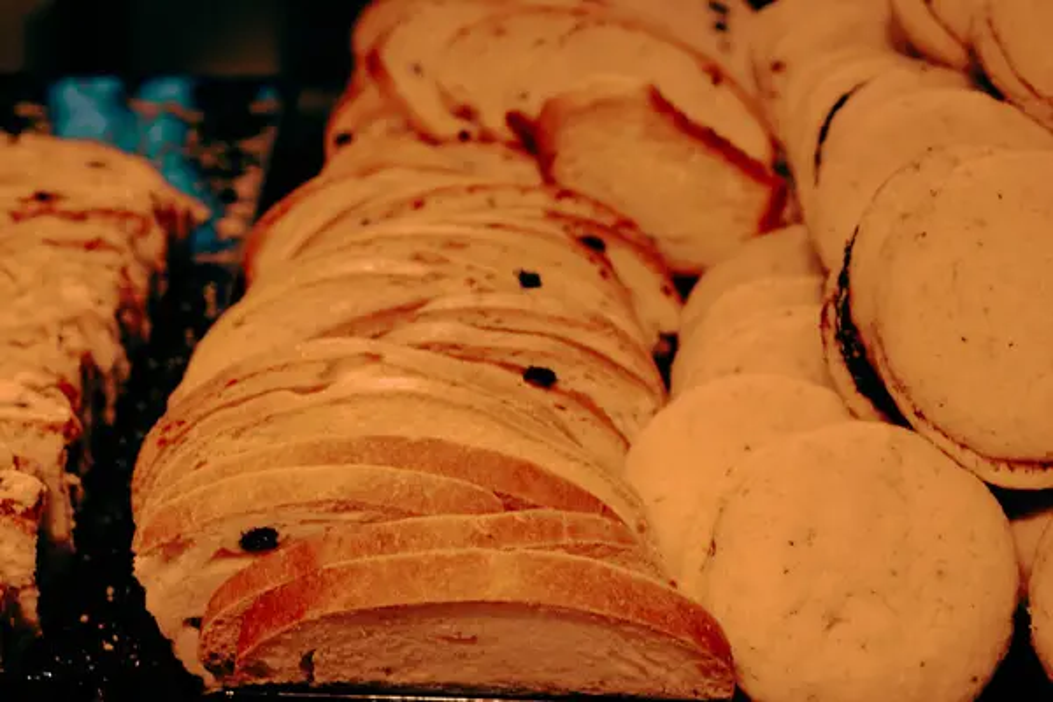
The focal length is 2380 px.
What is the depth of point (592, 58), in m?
0.773
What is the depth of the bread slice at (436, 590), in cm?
57.2
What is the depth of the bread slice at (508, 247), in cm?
70.9
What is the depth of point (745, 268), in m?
0.715
